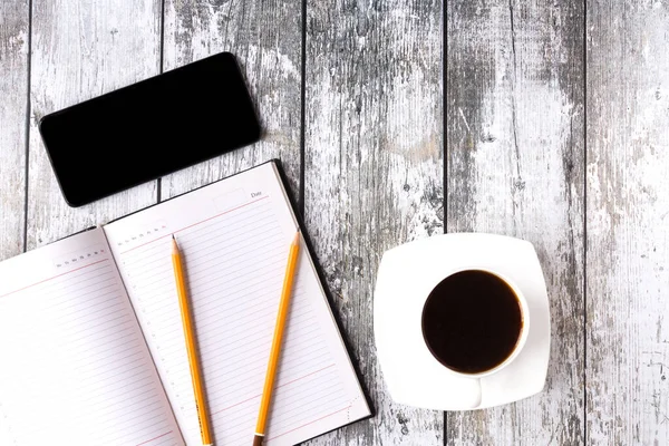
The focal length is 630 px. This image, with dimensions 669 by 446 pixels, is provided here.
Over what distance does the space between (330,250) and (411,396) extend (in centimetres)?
18

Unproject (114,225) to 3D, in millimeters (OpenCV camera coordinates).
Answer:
(-240, 3, 683)

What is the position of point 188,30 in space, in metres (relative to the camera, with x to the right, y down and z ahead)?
(-0.17, -0.22, 0.71)

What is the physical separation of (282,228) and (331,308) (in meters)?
0.10

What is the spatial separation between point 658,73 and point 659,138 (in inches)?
2.9

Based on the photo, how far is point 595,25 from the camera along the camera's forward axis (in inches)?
27.7

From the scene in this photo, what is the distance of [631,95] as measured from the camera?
0.70 metres

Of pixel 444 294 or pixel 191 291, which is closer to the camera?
pixel 444 294

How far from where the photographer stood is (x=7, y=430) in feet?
2.19

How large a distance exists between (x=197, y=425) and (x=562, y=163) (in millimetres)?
492

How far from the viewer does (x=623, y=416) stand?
0.69 m

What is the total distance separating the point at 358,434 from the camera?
2.25ft

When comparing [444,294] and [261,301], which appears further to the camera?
[261,301]

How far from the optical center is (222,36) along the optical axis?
710 millimetres

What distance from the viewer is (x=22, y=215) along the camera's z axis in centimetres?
70

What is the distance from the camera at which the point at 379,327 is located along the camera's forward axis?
0.62 metres

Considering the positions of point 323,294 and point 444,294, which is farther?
point 323,294

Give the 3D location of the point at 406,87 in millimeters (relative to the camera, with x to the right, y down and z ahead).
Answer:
(81, -152, 703)

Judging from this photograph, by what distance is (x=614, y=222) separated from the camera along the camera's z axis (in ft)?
2.28

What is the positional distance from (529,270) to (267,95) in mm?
340

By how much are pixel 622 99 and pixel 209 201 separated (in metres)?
0.47
